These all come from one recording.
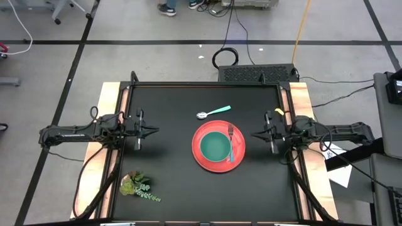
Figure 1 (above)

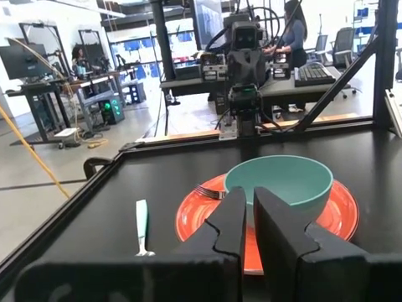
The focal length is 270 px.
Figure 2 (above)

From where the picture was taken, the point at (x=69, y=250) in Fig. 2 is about 43.7 cm away.
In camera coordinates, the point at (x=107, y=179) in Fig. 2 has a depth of 66.6 cm.
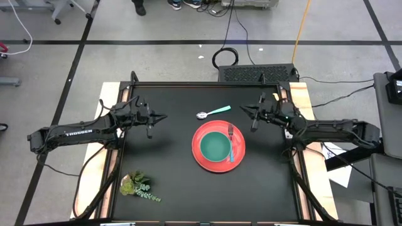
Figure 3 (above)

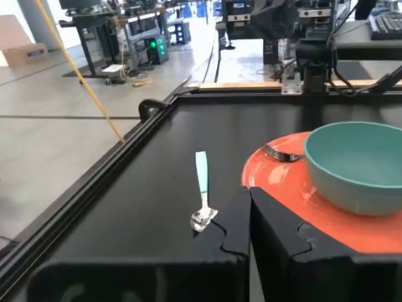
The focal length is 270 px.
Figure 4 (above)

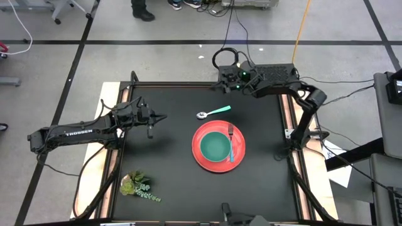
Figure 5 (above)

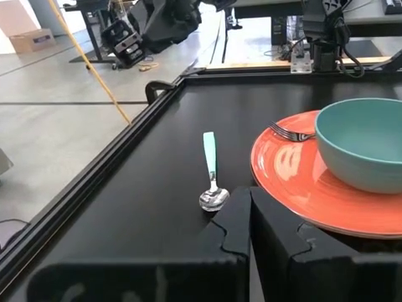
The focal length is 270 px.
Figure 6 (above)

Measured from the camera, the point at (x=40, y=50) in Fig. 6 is 543.7 cm away.
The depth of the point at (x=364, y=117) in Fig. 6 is 34.3 cm.
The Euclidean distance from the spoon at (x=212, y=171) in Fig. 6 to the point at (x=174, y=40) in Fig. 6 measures 18.0 cm.
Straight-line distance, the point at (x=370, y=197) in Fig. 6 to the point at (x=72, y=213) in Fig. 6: 37.7 cm.
